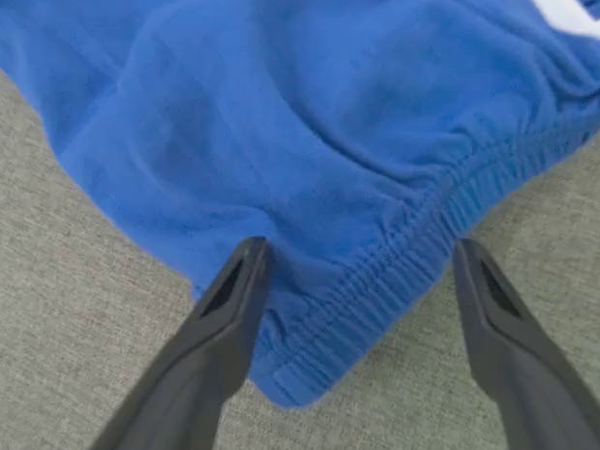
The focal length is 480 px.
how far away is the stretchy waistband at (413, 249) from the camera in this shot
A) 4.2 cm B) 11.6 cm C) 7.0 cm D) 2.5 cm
B
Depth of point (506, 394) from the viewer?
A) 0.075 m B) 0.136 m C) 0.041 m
A
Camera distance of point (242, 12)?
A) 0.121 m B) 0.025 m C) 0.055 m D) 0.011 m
A
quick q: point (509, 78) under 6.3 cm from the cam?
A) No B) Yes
A
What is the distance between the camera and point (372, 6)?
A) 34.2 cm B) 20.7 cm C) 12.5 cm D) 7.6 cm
C
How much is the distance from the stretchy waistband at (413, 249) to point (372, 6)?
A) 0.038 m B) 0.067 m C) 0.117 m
B
